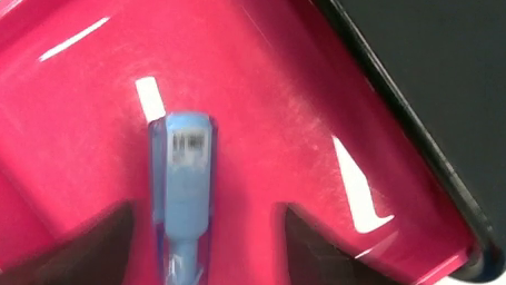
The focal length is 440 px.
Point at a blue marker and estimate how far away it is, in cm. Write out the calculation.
Pixel: (185, 189)
Opposite edges: (152, 216), (210, 216)
Size in pixels = 210 - 152 = 58 px
True size ≈ 2.3 cm
Depth = focal length * true size / size in pixels = 440 * 2.3 / 58 = 17.4 cm
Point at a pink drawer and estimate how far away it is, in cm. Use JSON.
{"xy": [315, 111], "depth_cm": 17.6}
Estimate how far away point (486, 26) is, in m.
0.138
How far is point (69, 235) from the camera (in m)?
0.108
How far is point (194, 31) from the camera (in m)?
0.173
